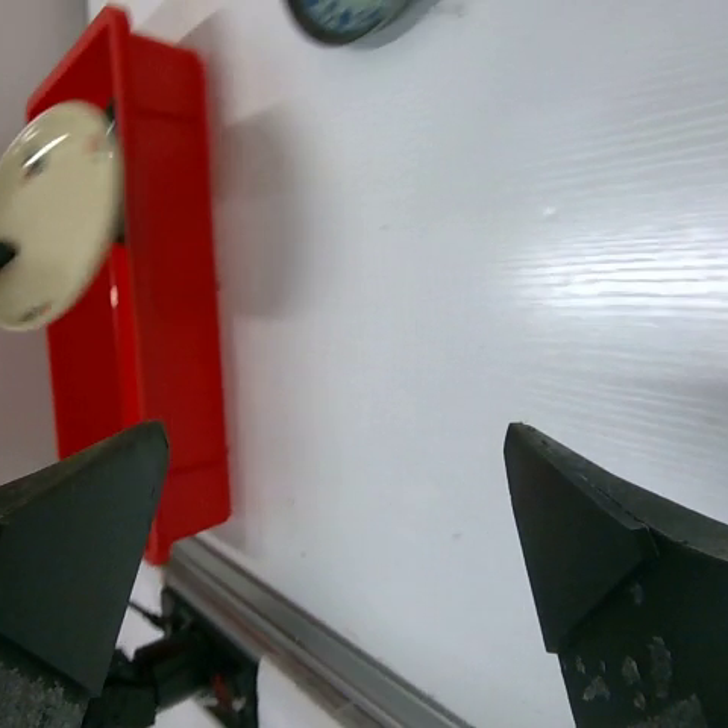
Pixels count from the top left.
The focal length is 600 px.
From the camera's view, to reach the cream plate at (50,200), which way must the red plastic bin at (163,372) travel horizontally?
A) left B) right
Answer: A)
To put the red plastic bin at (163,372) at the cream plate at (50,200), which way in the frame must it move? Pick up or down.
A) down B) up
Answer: B)
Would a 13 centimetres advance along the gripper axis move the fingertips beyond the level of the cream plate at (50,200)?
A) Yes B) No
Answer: B)
